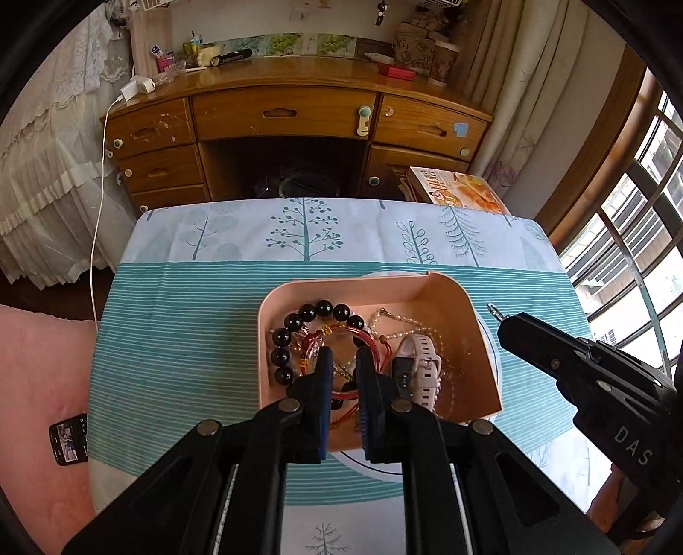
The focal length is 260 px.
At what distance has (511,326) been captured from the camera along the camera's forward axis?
0.377 ft

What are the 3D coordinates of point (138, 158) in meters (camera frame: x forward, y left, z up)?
(0.571, 0.639, 0.416)

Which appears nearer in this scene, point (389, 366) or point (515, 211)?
point (389, 366)

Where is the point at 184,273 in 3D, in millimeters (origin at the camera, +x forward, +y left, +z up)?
(248, 168, 18)

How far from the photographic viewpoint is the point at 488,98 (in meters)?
0.533

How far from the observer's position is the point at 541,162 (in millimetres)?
541

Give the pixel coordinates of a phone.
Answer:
(67, 437)

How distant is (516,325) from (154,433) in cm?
28.0

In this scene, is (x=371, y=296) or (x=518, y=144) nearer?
(x=371, y=296)

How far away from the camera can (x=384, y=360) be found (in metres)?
0.219

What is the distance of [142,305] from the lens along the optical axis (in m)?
0.222

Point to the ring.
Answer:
[495,311]

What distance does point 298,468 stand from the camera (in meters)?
0.169

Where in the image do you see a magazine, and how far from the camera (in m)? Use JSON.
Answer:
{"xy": [456, 190], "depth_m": 0.554}

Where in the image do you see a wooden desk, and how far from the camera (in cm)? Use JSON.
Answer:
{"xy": [298, 124], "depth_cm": 59.3}

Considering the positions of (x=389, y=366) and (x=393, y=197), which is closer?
(x=389, y=366)

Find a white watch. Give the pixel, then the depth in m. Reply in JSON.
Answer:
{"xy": [419, 363], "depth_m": 0.168}

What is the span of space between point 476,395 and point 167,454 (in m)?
0.221

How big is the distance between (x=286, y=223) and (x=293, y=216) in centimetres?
1.5

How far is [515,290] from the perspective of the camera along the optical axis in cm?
28.7

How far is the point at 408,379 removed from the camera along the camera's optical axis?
0.199 metres

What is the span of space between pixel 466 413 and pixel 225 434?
0.679 feet

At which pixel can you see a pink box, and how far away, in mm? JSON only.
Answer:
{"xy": [478, 333], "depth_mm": 195}
